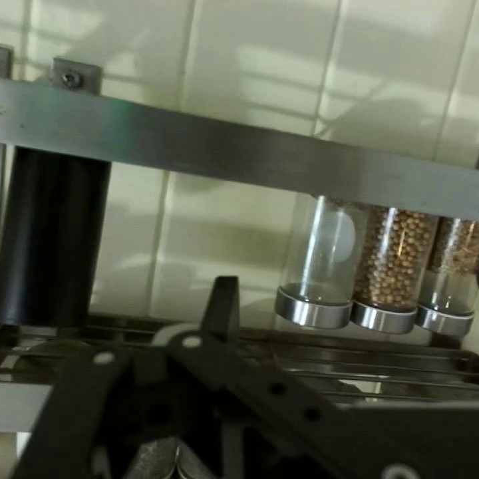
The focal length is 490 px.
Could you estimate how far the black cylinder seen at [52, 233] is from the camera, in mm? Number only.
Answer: 203
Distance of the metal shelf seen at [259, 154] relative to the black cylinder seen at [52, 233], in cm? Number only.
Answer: 9.3
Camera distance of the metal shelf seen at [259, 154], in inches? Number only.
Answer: 8.3
